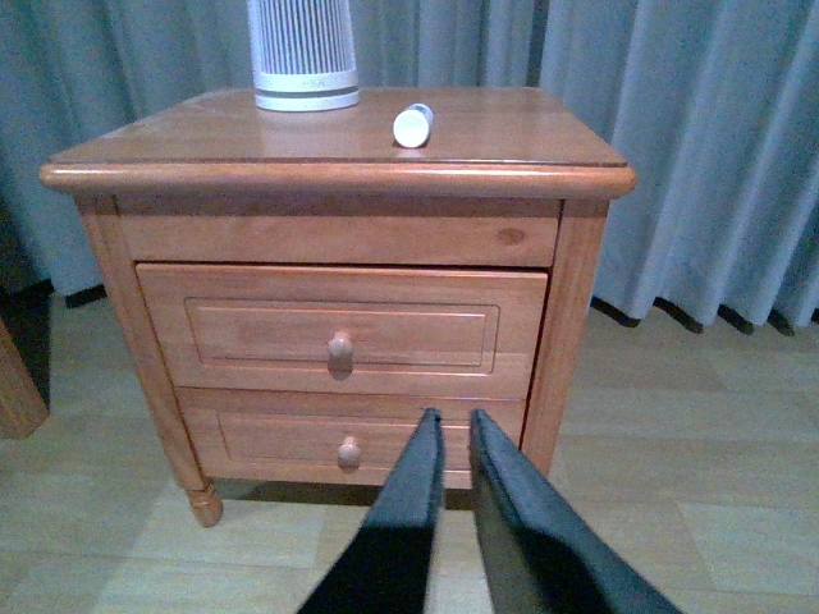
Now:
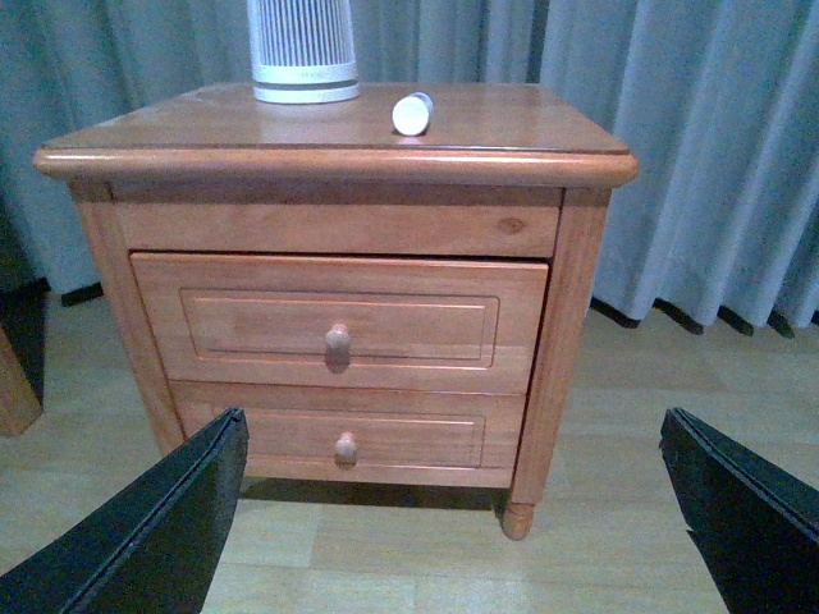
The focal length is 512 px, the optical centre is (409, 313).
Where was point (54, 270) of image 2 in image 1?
[58, 272]
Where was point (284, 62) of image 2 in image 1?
[285, 70]
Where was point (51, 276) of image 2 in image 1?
[55, 278]
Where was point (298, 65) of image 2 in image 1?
[299, 73]
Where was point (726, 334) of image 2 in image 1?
[726, 332]
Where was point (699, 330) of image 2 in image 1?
[699, 329]
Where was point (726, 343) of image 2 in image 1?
[726, 341]
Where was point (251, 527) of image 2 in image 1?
[256, 529]
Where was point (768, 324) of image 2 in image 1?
[768, 322]
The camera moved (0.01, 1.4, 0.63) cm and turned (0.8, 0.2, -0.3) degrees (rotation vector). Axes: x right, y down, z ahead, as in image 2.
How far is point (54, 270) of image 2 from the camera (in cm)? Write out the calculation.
Same point in image 1: (58, 272)
Lens distortion: small
Corrected for the turn = (58, 272) rotated by (-0.8, -0.2, 0.3) degrees = (56, 277)
Shift in y = 277 - 270 = 7 px, too small to triangulate
Depth by eye: about 105.8 cm
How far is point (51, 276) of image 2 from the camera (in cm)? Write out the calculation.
Same point in image 1: (55, 278)
Lens distortion: small
Corrected for the turn = (55, 278) rotated by (-0.8, -0.2, 0.3) degrees = (53, 283)
Shift in y = 283 - 276 = 7 px, too small to triangulate
Depth by eye: about 106.8 cm
